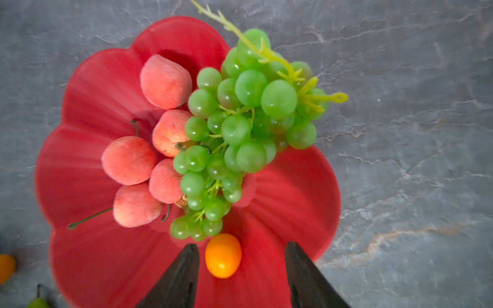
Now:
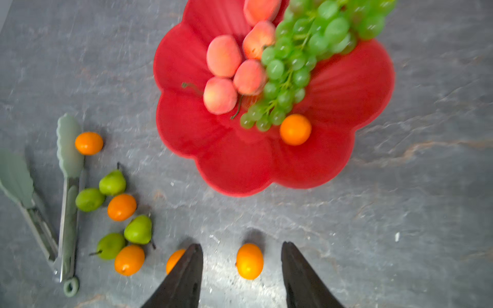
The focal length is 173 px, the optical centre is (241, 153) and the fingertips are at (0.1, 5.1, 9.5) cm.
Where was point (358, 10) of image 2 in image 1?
[277, 123]
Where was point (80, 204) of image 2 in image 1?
out of view
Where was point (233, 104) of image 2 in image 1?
[155, 214]
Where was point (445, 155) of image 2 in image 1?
[413, 246]
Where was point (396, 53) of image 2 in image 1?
[347, 120]
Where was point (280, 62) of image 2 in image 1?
[194, 177]
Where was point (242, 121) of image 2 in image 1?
[174, 231]
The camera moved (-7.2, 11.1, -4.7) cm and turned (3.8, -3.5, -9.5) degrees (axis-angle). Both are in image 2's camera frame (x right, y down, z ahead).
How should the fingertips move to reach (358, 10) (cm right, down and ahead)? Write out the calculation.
Same point in image 1: (277, 123)
Lens distortion: small
With the camera's turn undone = (277, 123) rotated by (-3.8, 3.5, 9.5) degrees = (291, 142)
Shift in y = 142 - 10 = 132 px
Pixels from centre = 142 - 153 = -11 px
Depth = (focal length · move down - pixels from centre · move ahead) / shift = (173 · 11.1 - (-11) · (-4.7)) / 132 = (1920.3 - 51.7) / 132 = 1868.6 / 132 = 14.2 cm
Right of the camera ≈ 9.6 cm
Down from the camera ≈ -11.0 cm
From the fingertips = (right, down, depth) - fingertips = (9.6, -11.0, 14.2) - (0.1, 5.1, 9.5) = (9.5, -16.1, 4.7) cm
Between the fingers? no
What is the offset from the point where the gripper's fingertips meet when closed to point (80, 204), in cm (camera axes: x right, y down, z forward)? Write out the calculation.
Same point in image 1: out of view, so can't triangulate
Estimated depth ≈ 23.9 cm
Right of the camera ≈ -22.3 cm
Down from the camera ≈ 6.6 cm
From the fingertips = (right, down, depth) - fingertips = (-22.3, 6.6, 23.9) - (0.1, 5.1, 9.5) = (-22.4, 1.5, 14.4) cm
Between the fingers? no
